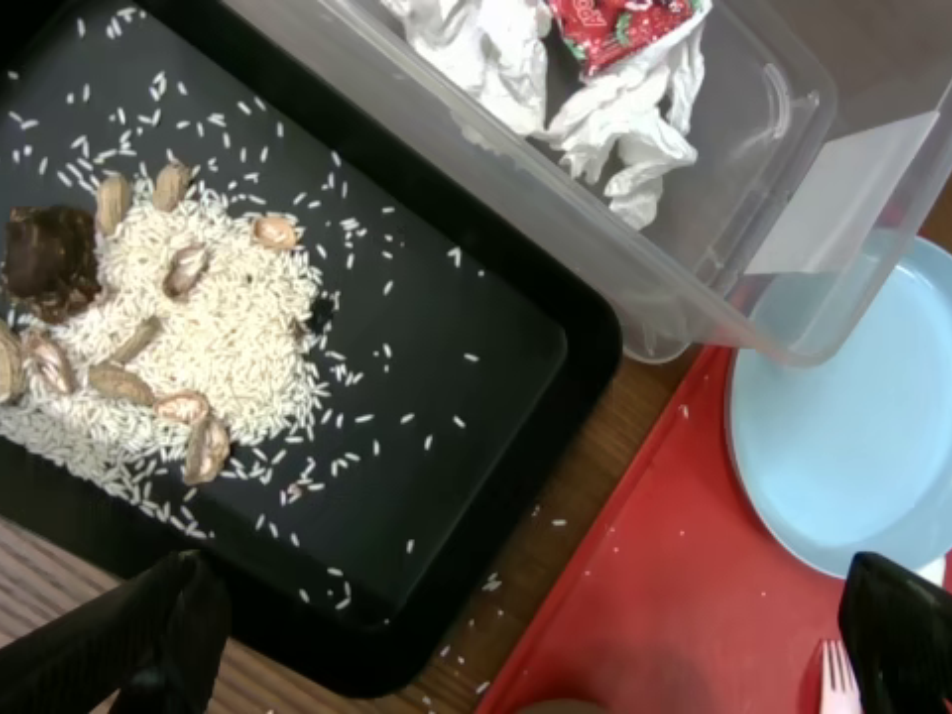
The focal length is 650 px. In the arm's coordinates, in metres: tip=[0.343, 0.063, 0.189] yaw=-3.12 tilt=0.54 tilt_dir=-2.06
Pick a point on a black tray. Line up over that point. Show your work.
Black tray: at (500, 306)
Going straight down, the gripper lands at: (406, 439)
Error right in the picture ≈ 0.042 m
Error up in the picture ≈ 0.060 m
Picture right, in the arm's axes = (cos(yaw), sin(yaw)) = (cos(-3.12), sin(-3.12)) = (-1.000, -0.022)
Picture up, in the arm's axes = (-sin(yaw), cos(yaw)) = (0.022, -1.000)
Move = error right * picture right + error up * picture up = 0.042 * (-1.000, -0.022) + 0.060 * (0.022, -1.000) = (-0.041, -0.061) m
New position = tip + move = (0.343, 0.063) + (-0.041, -0.061) = (0.302, 0.002) m
Length of the move = sqrt((-0.041)^2 + (-0.061)^2) = 0.073 m
Lined up before the move (within 0.02 m)? 0.073 >= 0.02, so no
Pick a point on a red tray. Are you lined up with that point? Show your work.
Red tray: at (685, 617)
Going straight down, the gripper lands at: (406, 439)
Error right in the picture ≈ 0.141 m
Error up in the picture ≈ -0.094 m
Picture right, in the arm's axes = (cos(yaw), sin(yaw)) = (cos(-3.12), sin(-3.12)) = (-1.000, -0.022)
Picture up, in the arm's axes = (-sin(yaw), cos(yaw)) = (0.022, -1.000)
Move = error right * picture right + error up * picture up = 0.141 * (-1.000, -0.022) + (-0.094) * (0.022, -1.000) = (-0.143, 0.091) m
New position = tip + move = (0.343, 0.063) + (-0.143, 0.091) = (0.200, 0.154) m
Length of the move = sqrt((-0.143)^2 + 0.091^2) = 0.169 m
Lined up (within 0.02 m)? 0.169 >= 0.02, so no
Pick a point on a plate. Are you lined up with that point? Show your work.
Plate: at (871, 433)
Going straight down, the gripper lands at: (406, 439)
Error right in the picture ≈ 0.253 m
Error up in the picture ≈ -0.002 m
Picture right, in the arm's axes = (cos(yaw), sin(yaw)) = (cos(-3.12), sin(-3.12)) = (-1.000, -0.022)
Picture up, in the arm's axes = (-sin(yaw), cos(yaw)) = (0.022, -1.000)
Move = error right * picture right + error up * picture up = 0.253 * (-1.000, -0.022) + (-0.002) * (0.022, -1.000) = (-0.253, -0.004) m
New position = tip + move = (0.343, 0.063) + (-0.253, -0.004) = (0.090, 0.059) m
Length of the move = sqrt((-0.253)^2 + (-0.004)^2) = 0.253 m
Lined up (within 0.02 m)? 0.253 >= 0.02, so no
